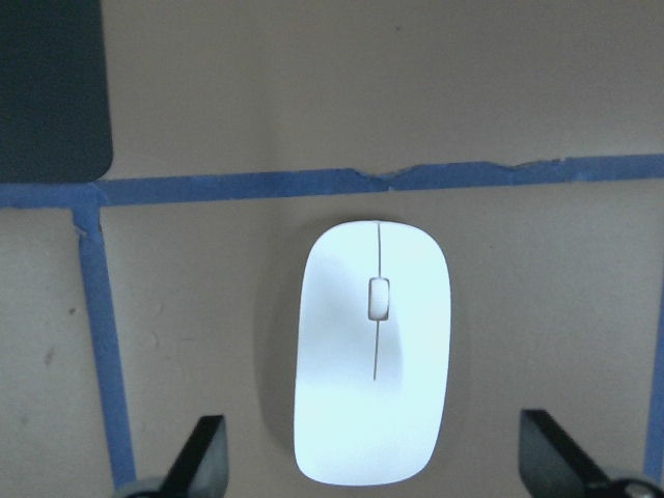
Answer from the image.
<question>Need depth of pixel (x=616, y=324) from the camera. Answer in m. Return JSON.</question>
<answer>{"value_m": 0.210}</answer>
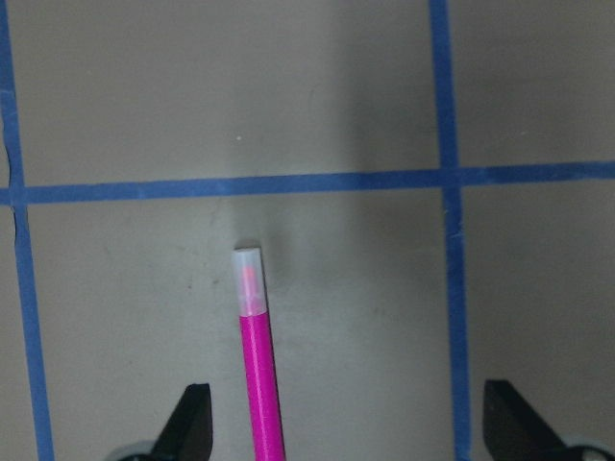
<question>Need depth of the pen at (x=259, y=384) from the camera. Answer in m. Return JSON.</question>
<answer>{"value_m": 0.236}</answer>
